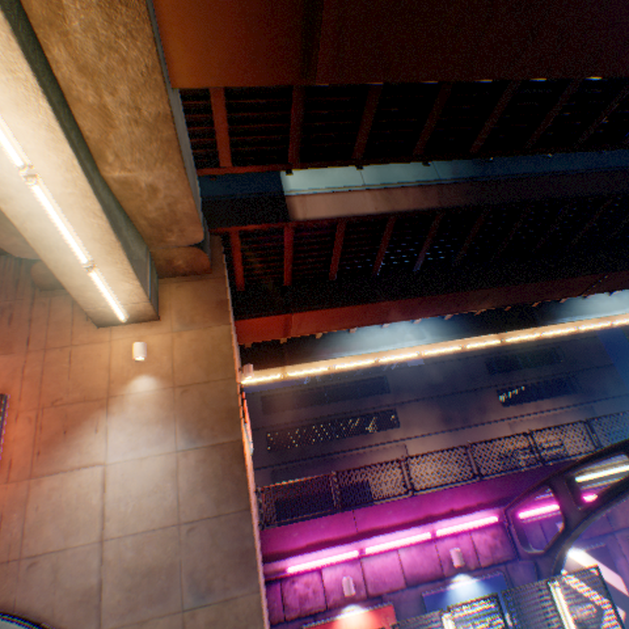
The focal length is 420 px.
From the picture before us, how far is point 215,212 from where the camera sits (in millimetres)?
13072

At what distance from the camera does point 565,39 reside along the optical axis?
24.9 feet

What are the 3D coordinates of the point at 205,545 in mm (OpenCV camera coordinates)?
(-2256, 4783, 8954)

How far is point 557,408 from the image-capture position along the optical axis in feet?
124

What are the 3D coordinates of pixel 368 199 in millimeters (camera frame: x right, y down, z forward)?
(1846, -3876, 13910)

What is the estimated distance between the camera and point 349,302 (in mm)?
16009

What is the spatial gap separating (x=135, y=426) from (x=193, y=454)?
150cm

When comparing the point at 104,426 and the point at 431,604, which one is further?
the point at 431,604

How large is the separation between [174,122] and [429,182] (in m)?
10.1

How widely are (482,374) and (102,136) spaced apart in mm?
37979

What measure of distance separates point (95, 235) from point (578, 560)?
16.2 meters

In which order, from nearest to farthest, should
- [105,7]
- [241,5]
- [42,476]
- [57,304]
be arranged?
[105,7] → [241,5] → [42,476] → [57,304]

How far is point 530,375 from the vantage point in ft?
128

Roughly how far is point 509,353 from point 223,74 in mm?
39263

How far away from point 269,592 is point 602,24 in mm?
15565

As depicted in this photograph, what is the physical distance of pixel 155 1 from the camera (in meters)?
5.93

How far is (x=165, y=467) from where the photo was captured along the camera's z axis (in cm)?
957

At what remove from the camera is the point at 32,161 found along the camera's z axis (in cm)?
625

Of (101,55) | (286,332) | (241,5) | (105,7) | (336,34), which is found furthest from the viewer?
(286,332)

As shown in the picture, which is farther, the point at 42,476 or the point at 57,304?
the point at 57,304

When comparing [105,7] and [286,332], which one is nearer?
[105,7]

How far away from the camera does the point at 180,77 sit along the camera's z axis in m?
6.98

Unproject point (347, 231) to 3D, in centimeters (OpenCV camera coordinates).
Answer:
(120, -297, 1470)
